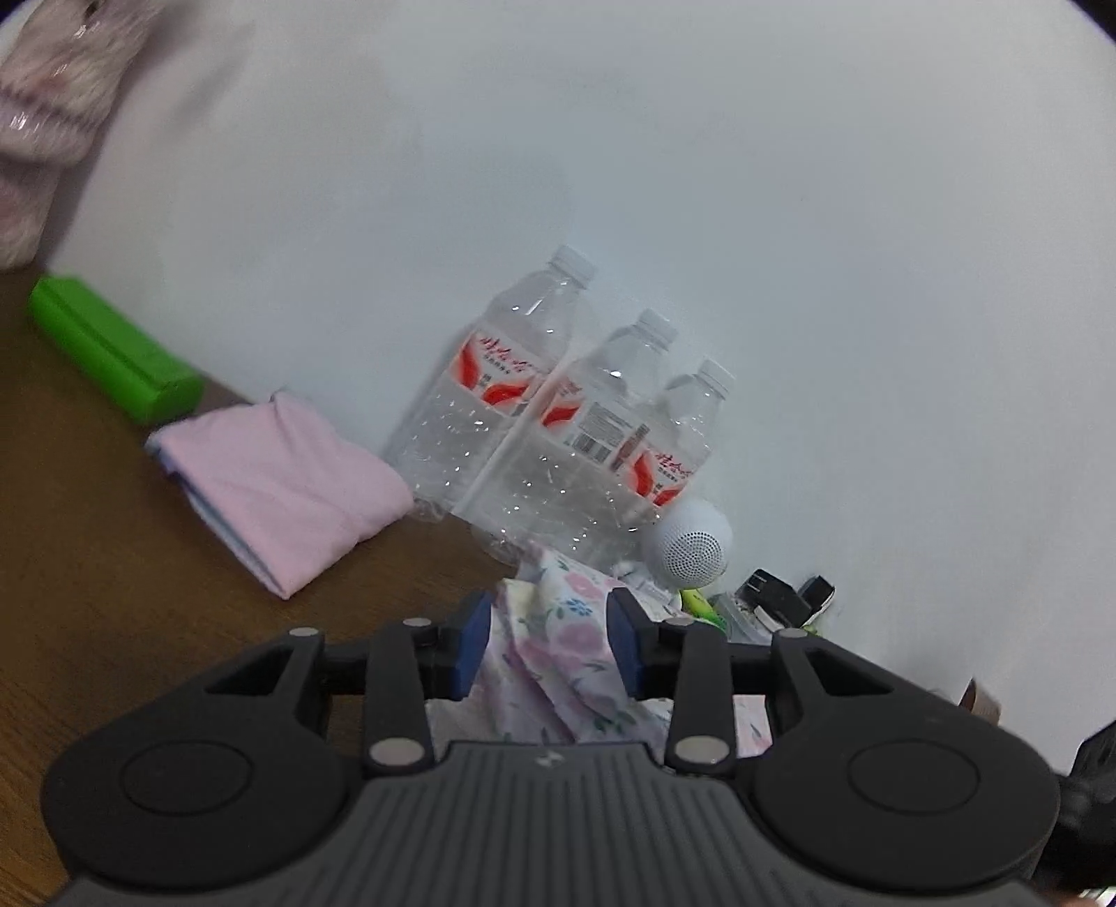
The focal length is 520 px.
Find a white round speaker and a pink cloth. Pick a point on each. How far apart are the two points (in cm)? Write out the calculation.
White round speaker: pixel (688, 546), depth ≈ 41.1 cm
Pink cloth: pixel (269, 474), depth ≈ 25.9 cm
Difference across the image ≈ 27.4 cm
Depth difference = 41.1 - 25.9 = 15.2 cm
Total distance = √(difference across the image² + depth difference²) = √(27.4² + 15.2²) = 31.3 cm
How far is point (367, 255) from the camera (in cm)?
33.6
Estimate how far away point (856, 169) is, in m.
0.353
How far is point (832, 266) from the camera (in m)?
0.387
